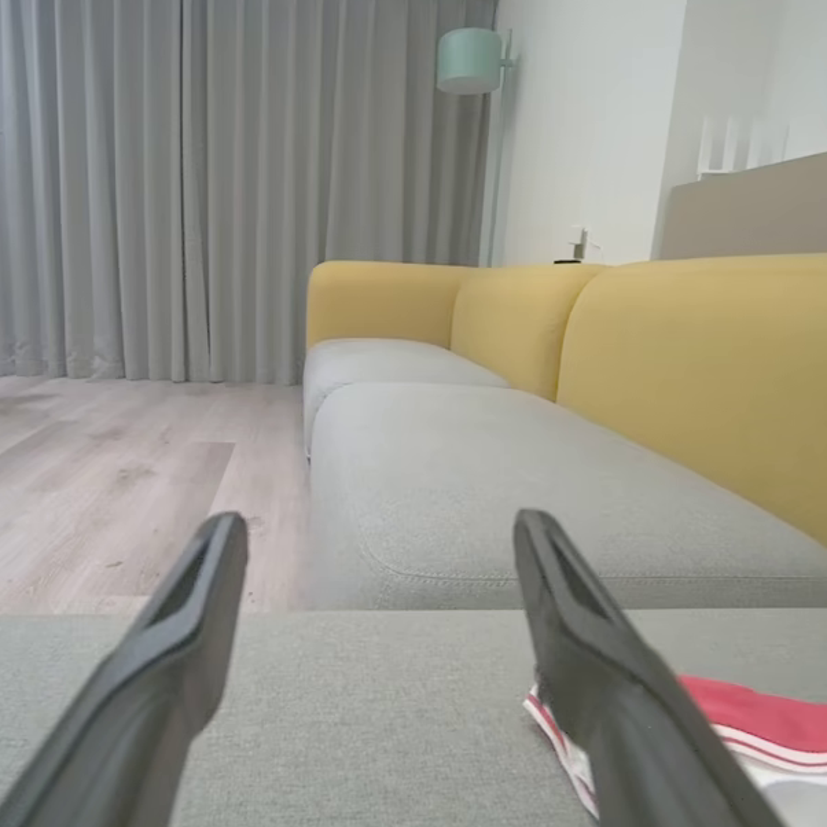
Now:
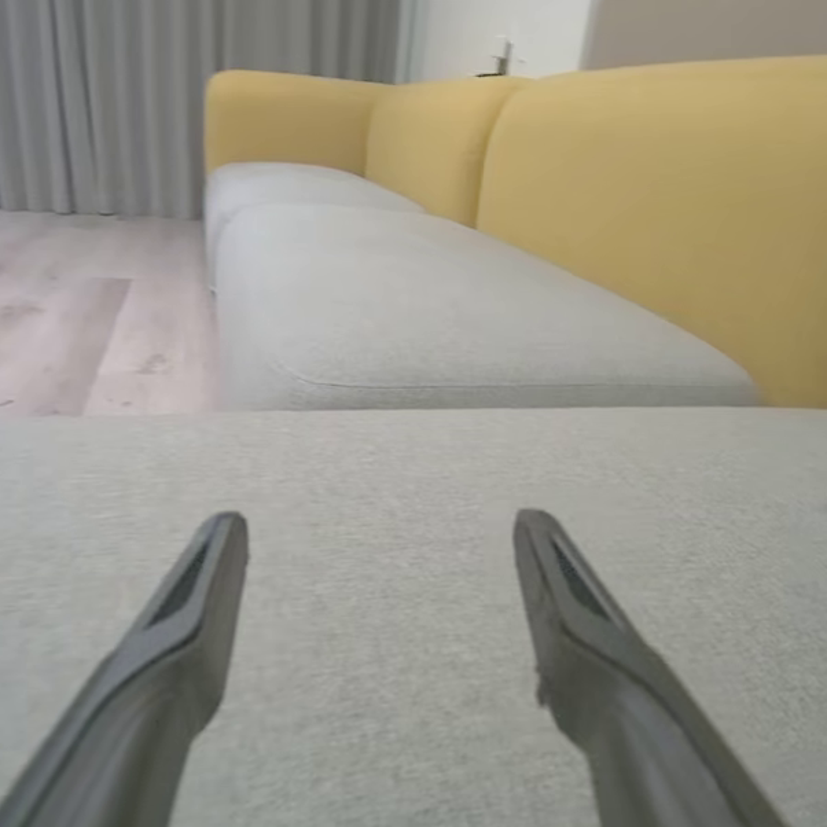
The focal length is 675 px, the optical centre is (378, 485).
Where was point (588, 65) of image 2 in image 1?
[660, 253]
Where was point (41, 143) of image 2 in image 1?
[164, 322]
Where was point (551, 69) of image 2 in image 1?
[625, 257]
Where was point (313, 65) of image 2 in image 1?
[405, 250]
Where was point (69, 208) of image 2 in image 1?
[184, 376]
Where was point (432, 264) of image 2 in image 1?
[514, 447]
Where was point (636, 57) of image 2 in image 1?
[707, 243]
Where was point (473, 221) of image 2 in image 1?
[553, 395]
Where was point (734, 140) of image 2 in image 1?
[806, 333]
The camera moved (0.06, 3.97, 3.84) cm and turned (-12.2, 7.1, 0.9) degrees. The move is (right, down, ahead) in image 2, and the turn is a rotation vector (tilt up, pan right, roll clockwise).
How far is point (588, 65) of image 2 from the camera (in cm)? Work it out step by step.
Same point in image 1: (660, 253)
Lens distortion: too large to triangulate
Estimated depth ≈ 167.5 cm
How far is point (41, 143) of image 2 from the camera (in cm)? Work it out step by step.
Same point in image 1: (164, 322)
Lens distortion: small
Corrected for the turn = (164, 322) rotated by (12.2, -7.1, -0.9) degrees = (41, 150)
Parallax in y = 150 − 143 = 7 px, too small to triangulate
Estimated depth ≈ 305.2 cm
